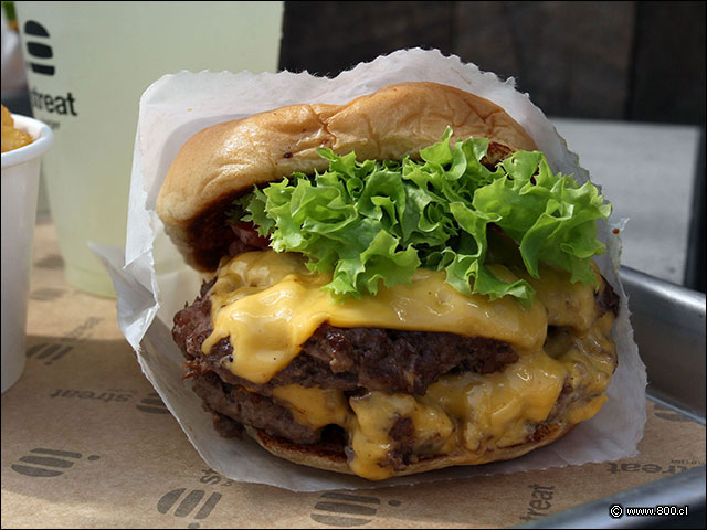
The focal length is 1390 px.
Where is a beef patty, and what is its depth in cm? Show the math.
Pixel: (335, 368)
Opposite edges: (186, 374), (616, 311)
Span in pixels = √((616 − 186)² + (374 − 311)²) = 435 px
Real span ≈ 10.1 cm
Depth = focal length × real span / span in pixels = 1390 × 10.1 / 435 = 32.3 cm
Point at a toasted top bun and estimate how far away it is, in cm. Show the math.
Pixel: (298, 142)
Opposite edges: (159, 199), (487, 99)
Span in pixels = √((487 − 159)² + (199 − 99)²) = 343 px
Real span ≈ 8.4 cm
Depth = focal length × real span / span in pixels = 1390 × 8.4 / 343 = 34.0 cm
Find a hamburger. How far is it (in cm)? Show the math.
Pixel: (388, 284)
Opposite edges: (162, 221), (613, 343)
Span in pixels = √((613 − 162)² + (343 − 221)²) = 467 px
Real span ≈ 11.0 cm
Depth = focal length × real span / span in pixels = 1390 × 11.0 / 467 = 32.7 cm
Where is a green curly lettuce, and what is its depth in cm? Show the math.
Pixel: (430, 218)
Opposite edges: (238, 218), (605, 218)
Span in pixels = 605 − 238 = 367 px
Real span ≈ 8.6 cm
Depth = focal length × real span / span in pixels = 1390 × 8.6 / 367 = 32.6 cm
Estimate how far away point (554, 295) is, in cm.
33.7
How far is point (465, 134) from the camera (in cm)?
33.7
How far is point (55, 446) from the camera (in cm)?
35.7
